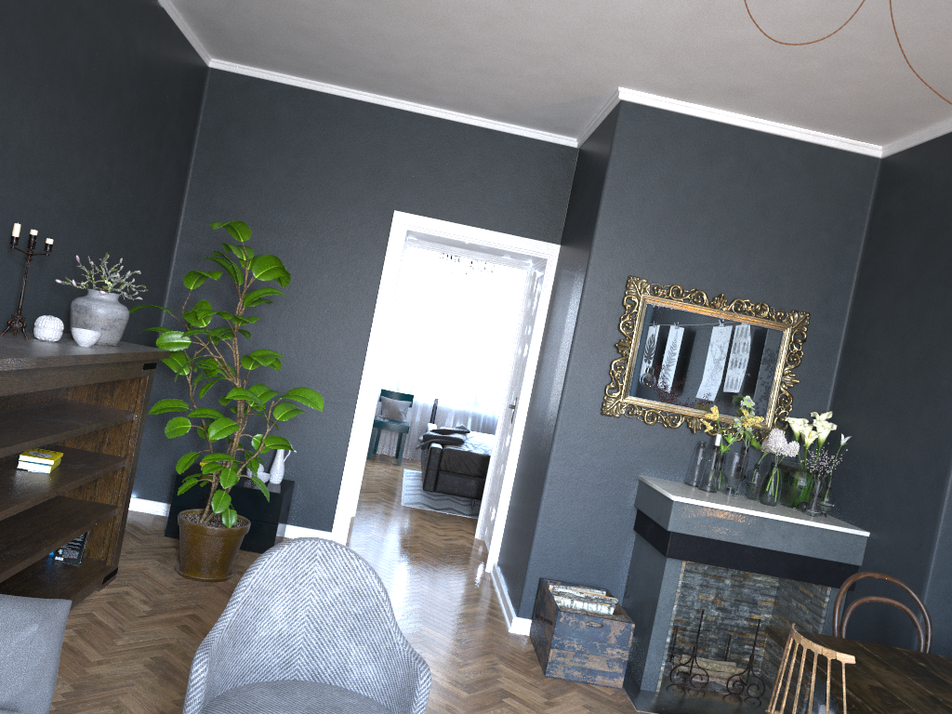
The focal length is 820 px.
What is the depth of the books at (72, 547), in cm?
400.4
